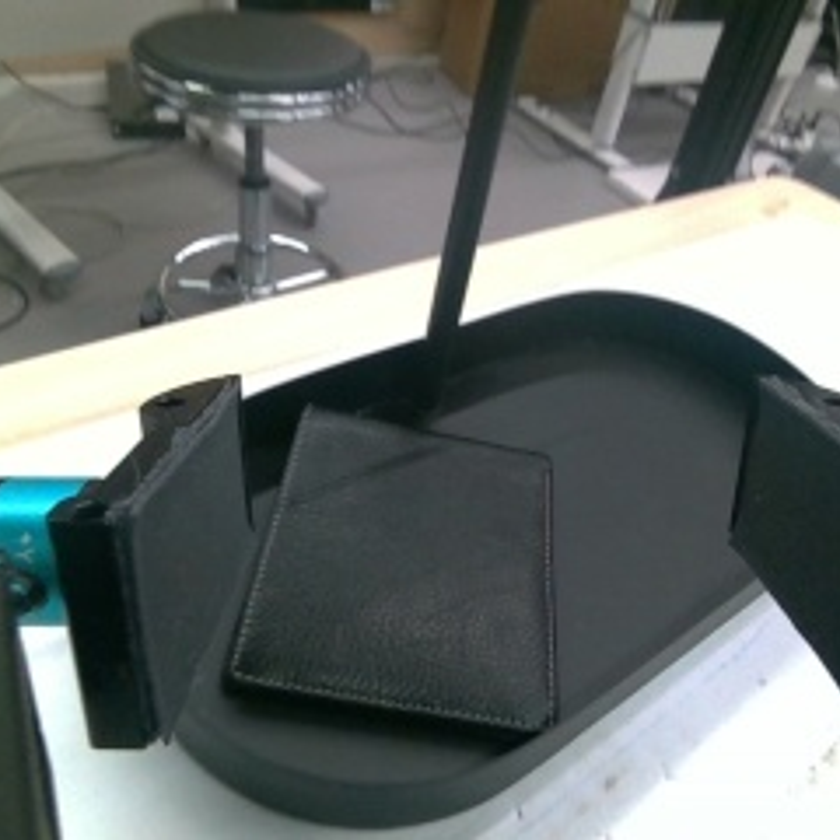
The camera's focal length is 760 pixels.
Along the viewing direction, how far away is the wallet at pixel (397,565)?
24.4cm.

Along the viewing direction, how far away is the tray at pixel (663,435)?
34.0cm.

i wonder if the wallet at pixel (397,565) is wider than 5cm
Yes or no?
Yes.

